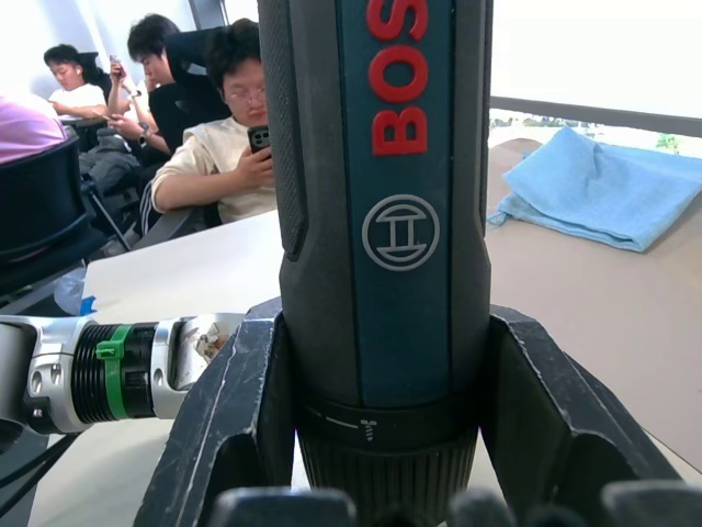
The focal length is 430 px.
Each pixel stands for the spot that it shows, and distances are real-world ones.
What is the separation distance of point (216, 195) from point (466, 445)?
3.293 feet

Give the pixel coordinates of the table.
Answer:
(197, 270)

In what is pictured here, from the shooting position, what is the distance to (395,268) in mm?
65

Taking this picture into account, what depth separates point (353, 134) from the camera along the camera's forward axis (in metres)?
0.061

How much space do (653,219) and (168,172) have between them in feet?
3.232

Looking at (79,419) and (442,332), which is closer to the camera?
(442,332)

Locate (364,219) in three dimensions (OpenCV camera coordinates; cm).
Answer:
(0.2, -0.6, 6.3)

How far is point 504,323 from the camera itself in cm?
7.5

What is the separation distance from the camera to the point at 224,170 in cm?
109.6

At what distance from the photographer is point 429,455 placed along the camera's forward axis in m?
0.077

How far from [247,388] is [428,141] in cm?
4.4

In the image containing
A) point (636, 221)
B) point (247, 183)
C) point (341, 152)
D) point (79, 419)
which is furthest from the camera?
point (247, 183)

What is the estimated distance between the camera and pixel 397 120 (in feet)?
0.198

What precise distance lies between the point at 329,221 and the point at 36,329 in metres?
0.269

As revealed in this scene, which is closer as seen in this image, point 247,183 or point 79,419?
point 79,419

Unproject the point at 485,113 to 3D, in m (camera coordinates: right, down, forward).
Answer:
(0.020, -0.022, 0.065)

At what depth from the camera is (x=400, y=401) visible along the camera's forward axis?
0.072m

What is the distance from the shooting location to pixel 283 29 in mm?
61
